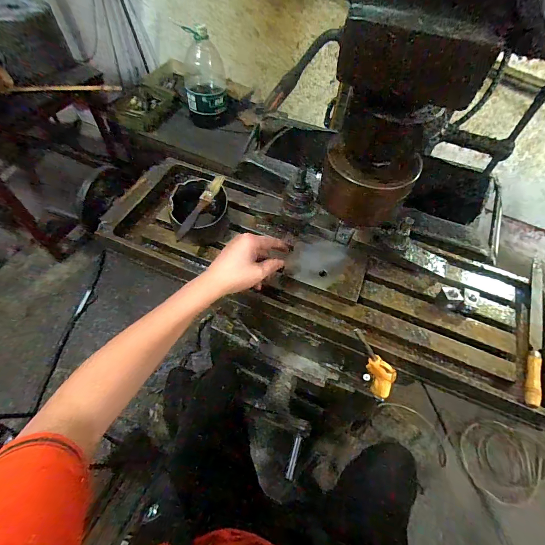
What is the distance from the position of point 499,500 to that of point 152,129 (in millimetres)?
2046

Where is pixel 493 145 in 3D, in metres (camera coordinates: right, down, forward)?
(0.237, -0.136, 0.336)

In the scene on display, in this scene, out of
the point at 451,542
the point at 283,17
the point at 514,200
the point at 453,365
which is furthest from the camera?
the point at 514,200

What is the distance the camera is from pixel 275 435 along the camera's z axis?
62.7 centimetres

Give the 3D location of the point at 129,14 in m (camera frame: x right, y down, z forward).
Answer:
(-0.735, -1.329, 1.610)

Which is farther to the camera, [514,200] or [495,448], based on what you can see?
[514,200]

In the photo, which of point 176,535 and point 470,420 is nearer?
point 176,535

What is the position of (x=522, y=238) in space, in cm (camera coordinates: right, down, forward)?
(131.4, -18.1, 164.2)

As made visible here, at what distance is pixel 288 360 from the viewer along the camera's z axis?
24.64 inches

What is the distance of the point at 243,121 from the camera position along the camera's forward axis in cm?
151.6

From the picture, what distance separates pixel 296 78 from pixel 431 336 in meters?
0.411

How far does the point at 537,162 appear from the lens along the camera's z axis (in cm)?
135.4

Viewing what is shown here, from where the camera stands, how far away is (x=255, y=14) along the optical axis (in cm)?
139.6

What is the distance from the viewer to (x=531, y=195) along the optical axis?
4.854 ft

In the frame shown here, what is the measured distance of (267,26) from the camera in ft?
4.657

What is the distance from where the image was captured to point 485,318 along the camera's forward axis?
21.07 inches

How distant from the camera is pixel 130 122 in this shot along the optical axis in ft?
4.746

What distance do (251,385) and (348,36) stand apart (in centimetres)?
63.4

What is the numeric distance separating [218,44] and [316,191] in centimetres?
159.6

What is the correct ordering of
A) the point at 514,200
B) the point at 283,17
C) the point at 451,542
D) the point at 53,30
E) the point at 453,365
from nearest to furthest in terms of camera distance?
the point at 453,365 < the point at 451,542 < the point at 53,30 < the point at 283,17 < the point at 514,200

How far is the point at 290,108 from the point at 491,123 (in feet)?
3.017

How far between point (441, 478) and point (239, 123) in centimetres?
169.6

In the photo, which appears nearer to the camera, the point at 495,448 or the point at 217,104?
the point at 495,448
